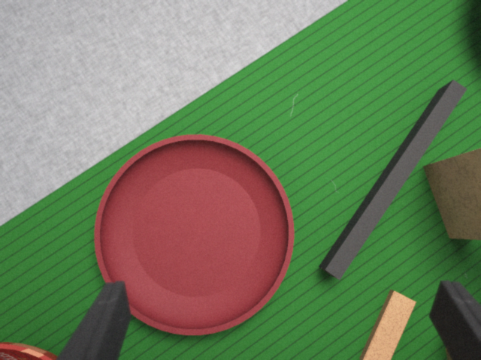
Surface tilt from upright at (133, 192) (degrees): 67 degrees
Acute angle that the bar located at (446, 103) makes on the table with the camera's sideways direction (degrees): 54 degrees
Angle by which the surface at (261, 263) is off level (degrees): 22 degrees
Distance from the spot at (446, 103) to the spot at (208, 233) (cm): 20.9 centimetres
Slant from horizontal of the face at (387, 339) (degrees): 0 degrees
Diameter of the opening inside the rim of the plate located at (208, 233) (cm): 13.8 centimetres
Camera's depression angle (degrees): 83 degrees
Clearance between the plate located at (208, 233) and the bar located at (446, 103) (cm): 2.5 centimetres
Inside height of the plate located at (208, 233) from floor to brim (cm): 1.6 centimetres
